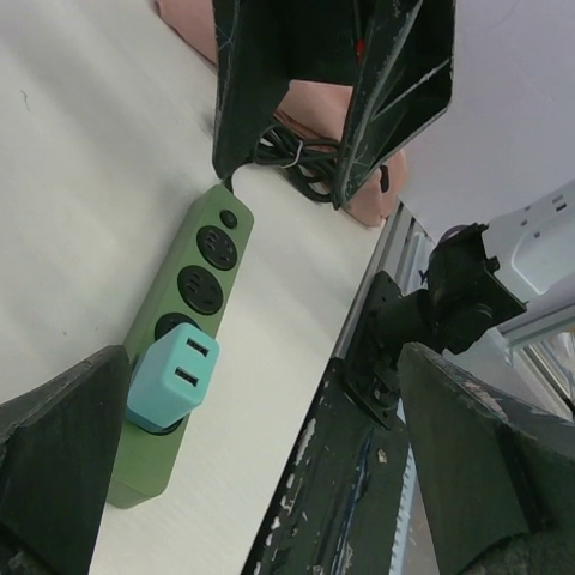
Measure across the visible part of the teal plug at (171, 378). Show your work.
Real size ≈ 5.7 cm
Edges: (146, 429), (197, 327)
Size in pixels = √((197 - 146)² + (429 - 327)²) = 114 px
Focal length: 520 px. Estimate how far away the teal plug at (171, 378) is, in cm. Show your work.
Depth = focal length × real size / size in pixels = 520 × 5.7 / 114 = 26.0 cm
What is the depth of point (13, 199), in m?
0.311
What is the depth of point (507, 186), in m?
0.717
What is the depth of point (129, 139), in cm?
40.9
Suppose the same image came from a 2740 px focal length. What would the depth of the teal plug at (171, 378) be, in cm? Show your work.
Depth = focal length × real size / size in pixels = 2740 × 5.7 / 114 = 137.0 cm
